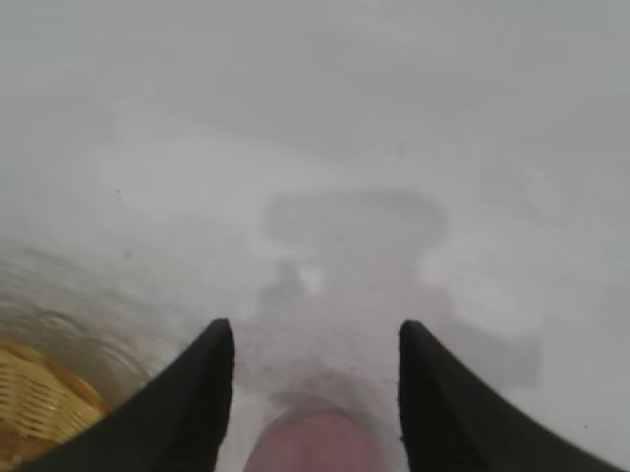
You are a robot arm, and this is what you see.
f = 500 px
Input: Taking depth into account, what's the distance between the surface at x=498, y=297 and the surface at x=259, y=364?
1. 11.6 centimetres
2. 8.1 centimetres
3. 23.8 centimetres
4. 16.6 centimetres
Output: 1.
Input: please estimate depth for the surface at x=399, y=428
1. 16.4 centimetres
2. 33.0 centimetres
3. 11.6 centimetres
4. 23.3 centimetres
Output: 4.
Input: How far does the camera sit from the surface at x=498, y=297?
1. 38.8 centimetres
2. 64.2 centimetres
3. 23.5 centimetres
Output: 3.
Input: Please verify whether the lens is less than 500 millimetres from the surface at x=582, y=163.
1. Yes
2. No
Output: 1.
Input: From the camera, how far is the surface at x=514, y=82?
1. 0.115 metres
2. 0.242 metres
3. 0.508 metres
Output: 2.
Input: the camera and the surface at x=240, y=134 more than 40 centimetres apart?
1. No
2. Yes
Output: 1.
